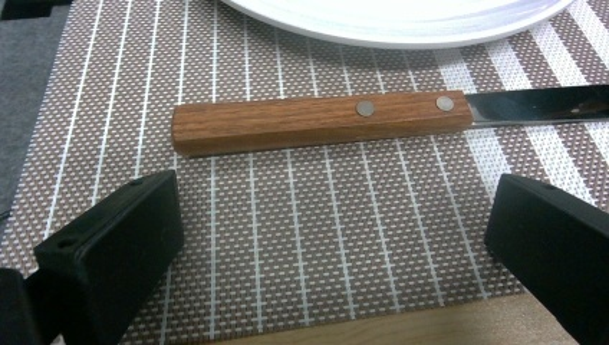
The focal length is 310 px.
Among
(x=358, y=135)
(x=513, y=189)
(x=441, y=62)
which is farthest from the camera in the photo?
(x=441, y=62)

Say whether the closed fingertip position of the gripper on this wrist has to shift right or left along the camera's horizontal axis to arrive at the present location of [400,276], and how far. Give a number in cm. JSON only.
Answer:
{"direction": "right", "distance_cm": 1.8}

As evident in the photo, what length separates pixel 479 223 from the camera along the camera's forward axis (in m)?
0.097

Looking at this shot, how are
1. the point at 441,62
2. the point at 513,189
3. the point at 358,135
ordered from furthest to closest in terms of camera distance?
the point at 441,62 > the point at 358,135 > the point at 513,189

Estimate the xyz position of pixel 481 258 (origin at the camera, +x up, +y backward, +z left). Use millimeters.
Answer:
(-25, -92, -53)

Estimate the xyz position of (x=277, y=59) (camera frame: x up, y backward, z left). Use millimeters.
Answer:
(45, -124, 11)

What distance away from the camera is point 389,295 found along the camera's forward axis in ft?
0.288

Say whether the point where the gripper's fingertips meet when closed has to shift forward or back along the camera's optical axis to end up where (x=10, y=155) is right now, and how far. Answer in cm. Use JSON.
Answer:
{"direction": "forward", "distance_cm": 70.6}

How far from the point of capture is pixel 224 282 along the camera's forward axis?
0.089 m

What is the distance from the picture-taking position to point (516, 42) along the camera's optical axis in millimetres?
129

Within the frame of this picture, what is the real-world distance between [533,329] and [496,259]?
1.9 centimetres

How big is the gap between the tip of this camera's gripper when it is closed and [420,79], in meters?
0.056

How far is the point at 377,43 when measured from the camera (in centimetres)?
10.5

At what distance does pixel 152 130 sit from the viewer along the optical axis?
0.111 meters

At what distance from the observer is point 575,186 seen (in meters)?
0.102

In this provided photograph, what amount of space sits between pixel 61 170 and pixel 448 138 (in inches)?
5.23

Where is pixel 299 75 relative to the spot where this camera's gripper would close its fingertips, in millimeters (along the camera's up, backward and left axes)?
(45, -7, 12)

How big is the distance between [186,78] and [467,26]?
4.23 inches

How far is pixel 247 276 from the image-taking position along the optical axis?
0.294 ft

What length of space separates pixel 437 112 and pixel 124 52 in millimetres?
123

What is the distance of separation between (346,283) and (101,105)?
107mm

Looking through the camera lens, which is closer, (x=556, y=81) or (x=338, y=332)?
(x=338, y=332)

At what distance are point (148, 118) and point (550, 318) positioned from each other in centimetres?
14.0

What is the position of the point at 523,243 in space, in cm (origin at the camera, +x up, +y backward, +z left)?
(-1.7, -7.3, -5.2)

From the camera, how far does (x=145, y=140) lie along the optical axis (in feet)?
0.357

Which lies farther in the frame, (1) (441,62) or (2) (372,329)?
(1) (441,62)

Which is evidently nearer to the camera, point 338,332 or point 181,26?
point 338,332
